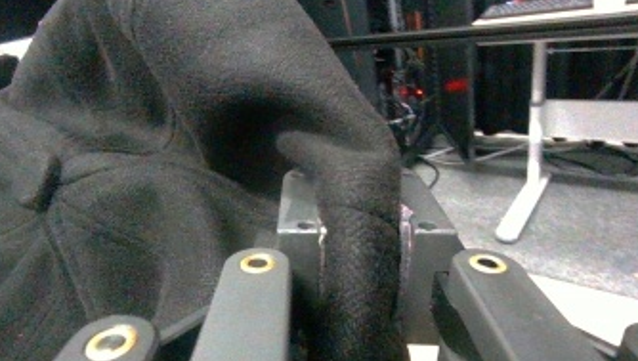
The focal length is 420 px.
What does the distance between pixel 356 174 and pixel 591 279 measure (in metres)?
1.501

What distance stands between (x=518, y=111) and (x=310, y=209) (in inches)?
89.79

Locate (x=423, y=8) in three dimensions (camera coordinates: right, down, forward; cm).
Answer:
(51.2, -85.0, 206.3)

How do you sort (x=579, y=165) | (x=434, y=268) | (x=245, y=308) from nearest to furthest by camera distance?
(x=245, y=308) → (x=434, y=268) → (x=579, y=165)

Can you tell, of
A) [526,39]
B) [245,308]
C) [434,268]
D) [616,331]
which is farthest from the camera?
[526,39]

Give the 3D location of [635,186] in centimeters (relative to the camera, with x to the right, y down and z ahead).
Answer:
(124.5, 2.3, 166.3)

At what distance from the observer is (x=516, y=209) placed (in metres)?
1.604

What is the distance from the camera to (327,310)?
0.080 m

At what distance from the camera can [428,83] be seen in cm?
228.2

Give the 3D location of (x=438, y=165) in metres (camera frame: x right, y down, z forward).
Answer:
(0.613, -0.079, 2.160)

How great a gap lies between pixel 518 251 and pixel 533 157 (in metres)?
0.421

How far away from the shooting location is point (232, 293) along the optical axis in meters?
0.065

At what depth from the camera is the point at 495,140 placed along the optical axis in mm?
2191

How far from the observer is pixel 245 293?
0.066 metres

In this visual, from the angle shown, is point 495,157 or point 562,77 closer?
point 562,77

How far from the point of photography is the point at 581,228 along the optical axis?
59.53 inches

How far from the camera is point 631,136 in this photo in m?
1.483

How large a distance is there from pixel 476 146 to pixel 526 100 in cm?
31.7

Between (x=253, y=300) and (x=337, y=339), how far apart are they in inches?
0.91

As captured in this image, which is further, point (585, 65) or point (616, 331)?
point (585, 65)

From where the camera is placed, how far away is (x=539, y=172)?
1.690m

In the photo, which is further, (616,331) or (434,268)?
(616,331)
